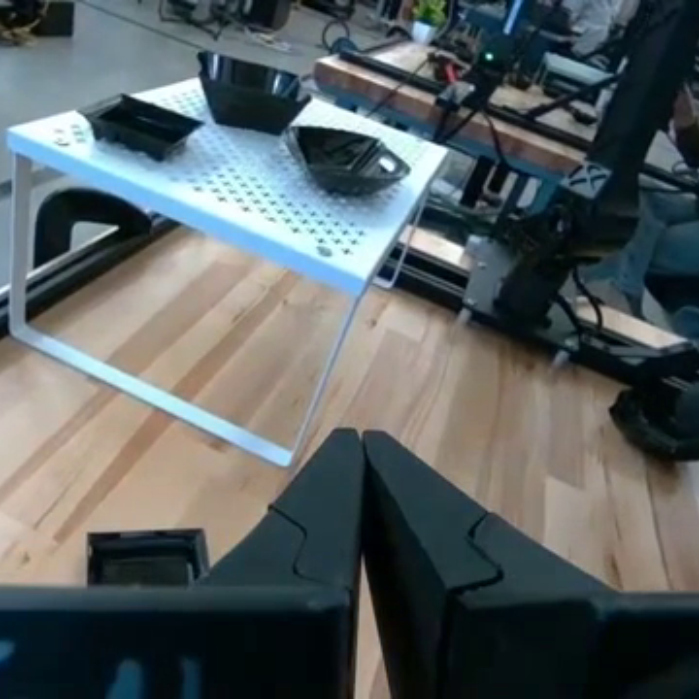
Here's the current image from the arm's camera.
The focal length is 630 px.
- How much is the width of the black dish at (x=257, y=103)?
- 7.4 centimeters
- Between the black dish at (x=257, y=103) and the white stand at (x=232, y=187), which is nearer the lens?
- The white stand
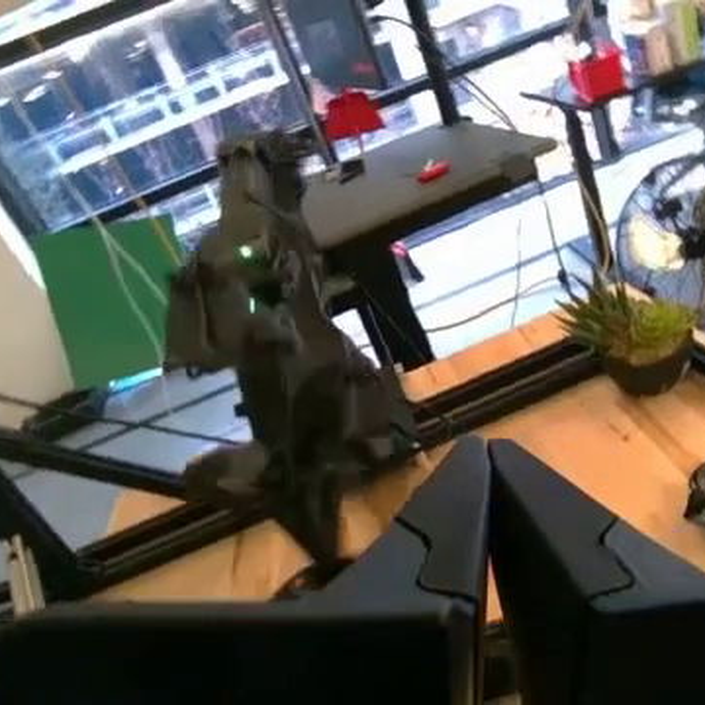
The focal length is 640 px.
- How much is the width of the green leafy plant?
- 6.9 centimeters
